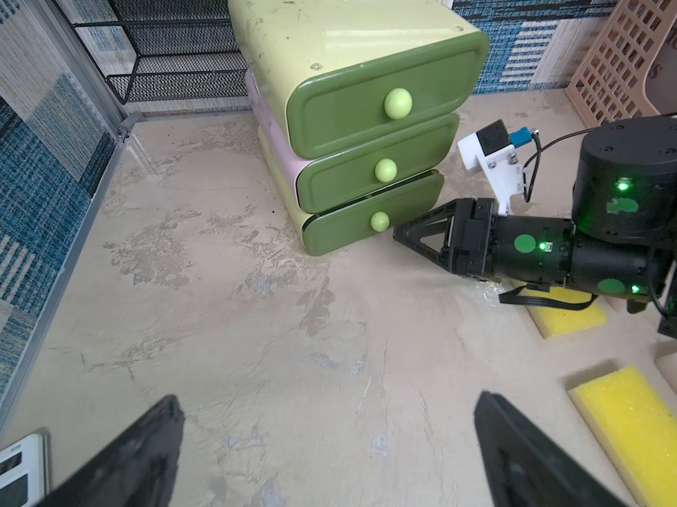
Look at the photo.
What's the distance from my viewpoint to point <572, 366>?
It's about 13in away.
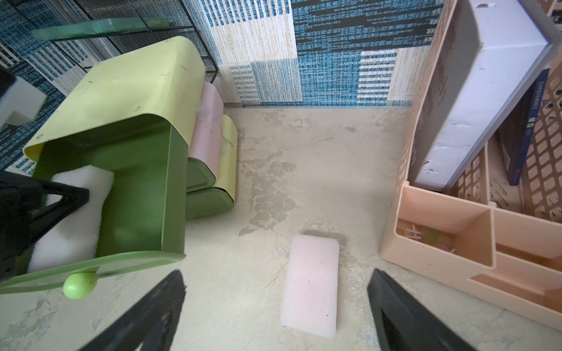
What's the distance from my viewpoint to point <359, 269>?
It's about 11in away.
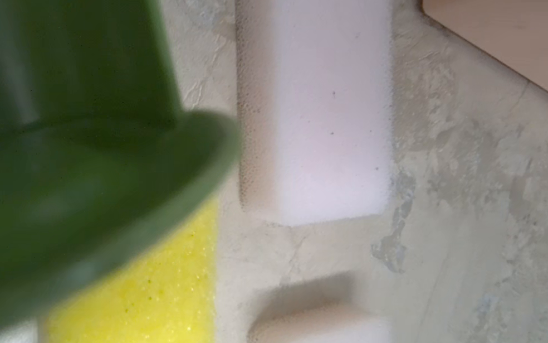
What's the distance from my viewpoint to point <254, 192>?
It's about 7in away.
